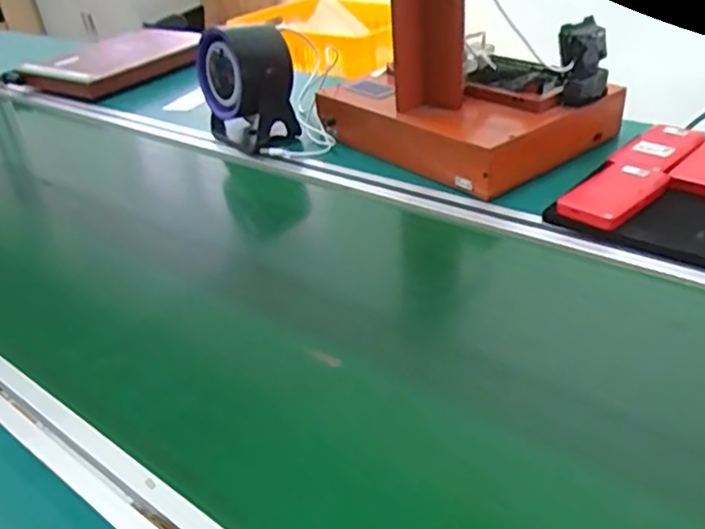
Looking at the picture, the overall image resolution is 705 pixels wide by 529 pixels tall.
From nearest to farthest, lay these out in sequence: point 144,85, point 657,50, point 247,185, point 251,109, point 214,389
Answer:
point 214,389, point 251,109, point 247,185, point 144,85, point 657,50

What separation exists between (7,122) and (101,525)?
1.28 meters

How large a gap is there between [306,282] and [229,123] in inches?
10.74

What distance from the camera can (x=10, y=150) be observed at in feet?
5.10

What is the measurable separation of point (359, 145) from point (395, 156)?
8.9 centimetres

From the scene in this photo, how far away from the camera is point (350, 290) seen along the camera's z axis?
3.209 feet

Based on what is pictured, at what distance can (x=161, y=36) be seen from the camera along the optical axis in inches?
57.19

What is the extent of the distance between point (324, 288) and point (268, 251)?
4.34 inches

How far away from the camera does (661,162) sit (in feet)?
2.33

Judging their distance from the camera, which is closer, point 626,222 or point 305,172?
point 626,222

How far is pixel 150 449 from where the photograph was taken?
21.73 inches

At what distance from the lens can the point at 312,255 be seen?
0.99 m

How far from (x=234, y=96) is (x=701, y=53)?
5.120 feet

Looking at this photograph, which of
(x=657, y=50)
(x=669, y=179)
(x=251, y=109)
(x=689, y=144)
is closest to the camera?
(x=669, y=179)

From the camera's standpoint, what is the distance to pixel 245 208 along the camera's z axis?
100.1 centimetres

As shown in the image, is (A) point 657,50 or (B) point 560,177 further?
(A) point 657,50

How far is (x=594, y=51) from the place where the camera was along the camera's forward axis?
753 millimetres

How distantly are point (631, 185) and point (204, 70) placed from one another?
60.6cm

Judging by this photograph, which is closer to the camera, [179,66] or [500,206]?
[500,206]

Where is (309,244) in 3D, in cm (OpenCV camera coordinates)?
(-6.7, -3.1, 99.7)

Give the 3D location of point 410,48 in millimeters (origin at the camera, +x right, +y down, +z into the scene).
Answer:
(70, -260, 775)

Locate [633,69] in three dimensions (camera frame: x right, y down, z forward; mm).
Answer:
(804, -559, 1852)

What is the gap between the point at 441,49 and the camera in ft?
2.56
